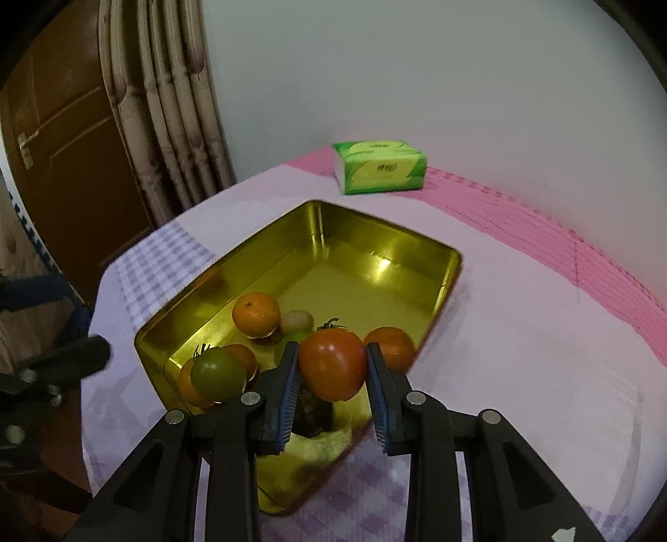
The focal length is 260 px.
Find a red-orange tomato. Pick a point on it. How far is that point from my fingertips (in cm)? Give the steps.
Where the fingertips would meet: at (334, 354), depth ~ 12.9 cm
Red-orange tomato: at (332, 356), depth ~ 10.1 cm
Forward = object depth - fingertip depth = 10.1 - 12.9 = -2.8 cm
Right of the fingertips ~ -0.1 cm
Down from the fingertips ~ -0.7 cm
Straight-line distance = sqrt(forward**2 + right**2 + down**2) = sqrt((-2.8)**2 + (-0.1)**2 + (-0.7)**2) = 2.9 cm
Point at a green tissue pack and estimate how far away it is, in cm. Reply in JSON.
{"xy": [367, 166], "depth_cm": 33.8}
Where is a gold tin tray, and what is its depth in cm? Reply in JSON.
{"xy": [329, 260], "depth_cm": 26.6}
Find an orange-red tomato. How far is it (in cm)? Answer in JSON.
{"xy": [397, 347], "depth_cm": 16.3}
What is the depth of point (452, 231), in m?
0.294
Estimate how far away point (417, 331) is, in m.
0.201
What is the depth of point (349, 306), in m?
0.225
